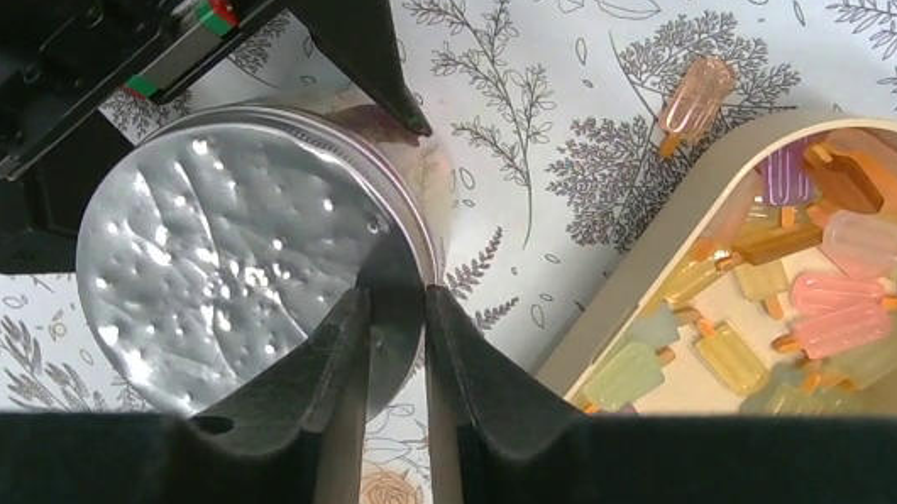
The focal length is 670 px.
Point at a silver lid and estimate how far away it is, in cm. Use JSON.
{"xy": [236, 225], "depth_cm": 15.0}
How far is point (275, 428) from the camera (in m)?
0.07
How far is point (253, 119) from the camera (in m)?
0.14
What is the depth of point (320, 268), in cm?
15.1
